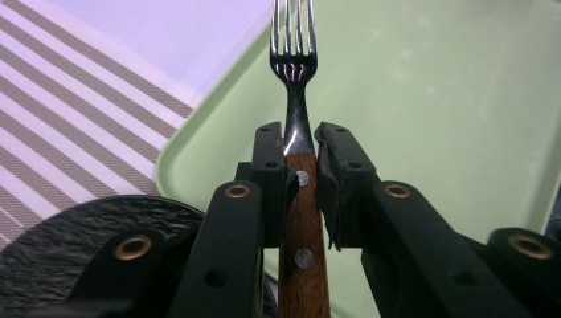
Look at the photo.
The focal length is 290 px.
Q1. Quick one: depth of the point at x=390, y=244?
A1. Roughly 6.2 centimeters from the viewpoint.

Q2. The point at x=40, y=54 further away than the point at x=167, y=211?
A2. Yes.

Q3. For the point at x=158, y=227 and the point at x=314, y=65, which is farther from the camera?
A3. The point at x=158, y=227 is further away.

Q4. For the log: distance between the point at x=167, y=211 and the point at x=101, y=187?
A4. About 6.9 centimeters.

Q5. depth from camera for the point at x=177, y=273
A5. I'd say 6.5 centimeters.

Q6. What is the true 3D distance from the point at x=177, y=273 to the point at x=390, y=244?
A6. It comes to 4.8 centimeters.

Q7. What distance is the point at x=101, y=187 from the camera at?
A7. 22.3 centimeters, roughly.

